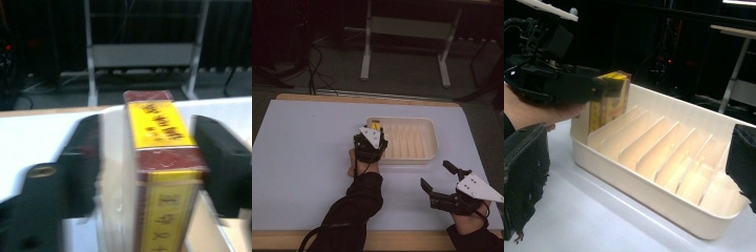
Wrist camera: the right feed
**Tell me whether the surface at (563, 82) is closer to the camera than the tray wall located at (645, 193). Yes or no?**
yes

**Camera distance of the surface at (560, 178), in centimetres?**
30.8 centimetres

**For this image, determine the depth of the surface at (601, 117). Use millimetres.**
314 millimetres

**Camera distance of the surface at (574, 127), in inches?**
12.5 inches

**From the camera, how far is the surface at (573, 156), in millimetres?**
348 millimetres

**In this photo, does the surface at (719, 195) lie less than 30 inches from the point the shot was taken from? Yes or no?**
yes

